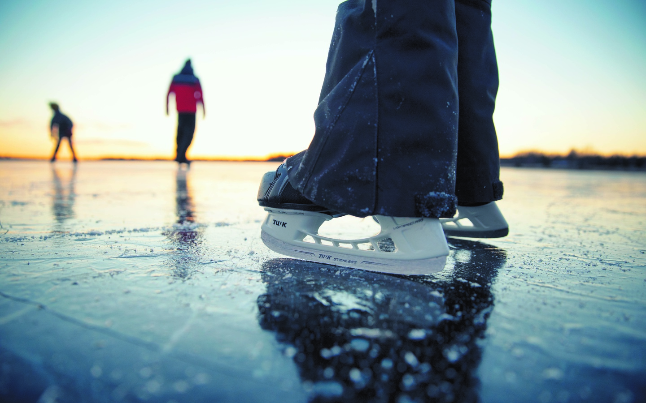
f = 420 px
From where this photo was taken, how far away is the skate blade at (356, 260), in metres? ~0.604 m
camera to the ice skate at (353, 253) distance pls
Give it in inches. ~24.0 in
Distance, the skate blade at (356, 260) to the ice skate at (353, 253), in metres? ~0.011 m
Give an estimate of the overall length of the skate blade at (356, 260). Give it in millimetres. ~256 mm
